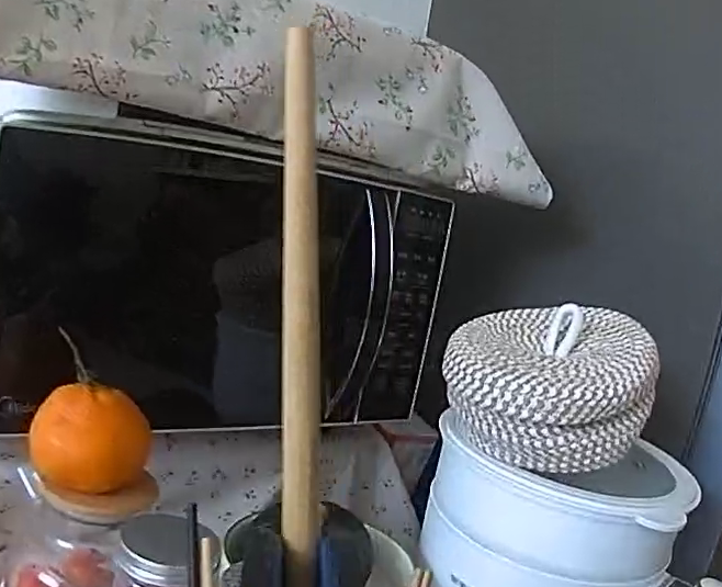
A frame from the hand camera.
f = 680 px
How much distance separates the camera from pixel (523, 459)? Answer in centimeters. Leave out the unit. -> 46.2
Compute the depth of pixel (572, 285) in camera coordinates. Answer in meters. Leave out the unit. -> 0.775
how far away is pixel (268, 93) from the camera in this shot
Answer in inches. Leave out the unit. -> 20.6
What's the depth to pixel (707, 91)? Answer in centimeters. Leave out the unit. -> 64.6
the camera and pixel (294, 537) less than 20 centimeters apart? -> yes
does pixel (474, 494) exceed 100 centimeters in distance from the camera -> no
